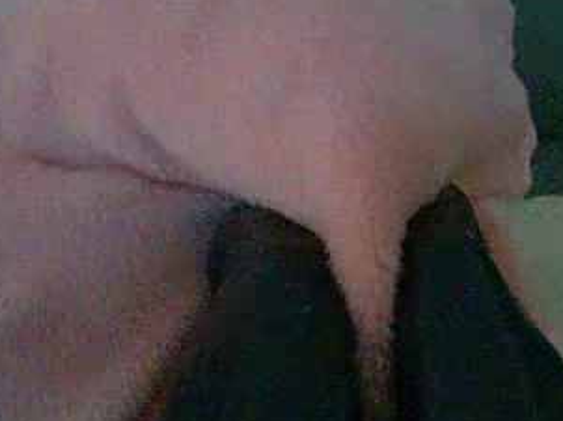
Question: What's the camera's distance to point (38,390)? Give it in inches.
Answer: 3.1

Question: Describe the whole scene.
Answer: A soft pinkish cloth fills most of the view, with creases running across its left side. Two dark fingers reach in from the bottom with a fold of the cloth between them. A dark greenish area shows at the upper right, and a paler patch lies below it.

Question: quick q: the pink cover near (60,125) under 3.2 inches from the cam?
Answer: Nope

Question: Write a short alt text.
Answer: Two dark gripper fingers pinch a fold of soft pink fabric.

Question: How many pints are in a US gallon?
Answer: Eight pints

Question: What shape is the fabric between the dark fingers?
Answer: A narrow, tapering strip

